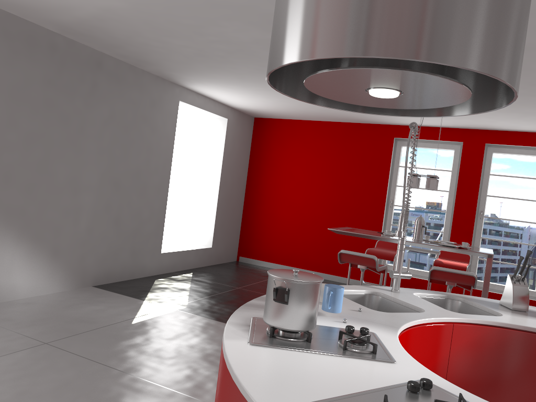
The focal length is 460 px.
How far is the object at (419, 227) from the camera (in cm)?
517.6
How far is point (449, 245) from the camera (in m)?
4.814
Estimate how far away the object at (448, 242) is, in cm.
531.7
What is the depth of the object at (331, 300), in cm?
186.3
